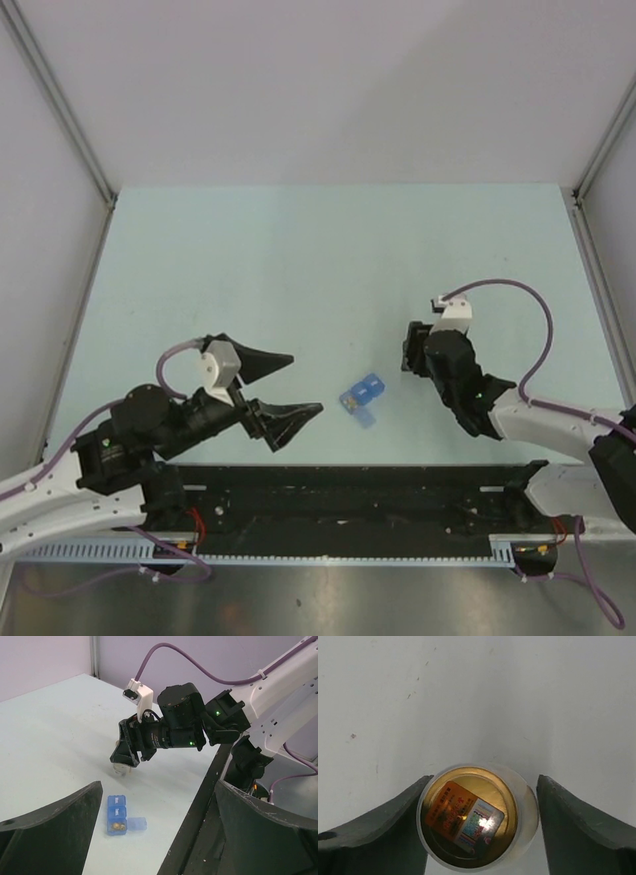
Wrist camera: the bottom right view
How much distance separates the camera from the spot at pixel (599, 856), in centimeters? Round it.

~7 cm

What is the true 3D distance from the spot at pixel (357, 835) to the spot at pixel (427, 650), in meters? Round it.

~0.20 m

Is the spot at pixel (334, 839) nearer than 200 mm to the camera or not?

yep

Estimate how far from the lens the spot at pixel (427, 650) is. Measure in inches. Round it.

~10 in

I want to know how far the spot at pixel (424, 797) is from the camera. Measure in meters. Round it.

~0.12 m

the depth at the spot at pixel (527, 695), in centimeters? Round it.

~22 cm

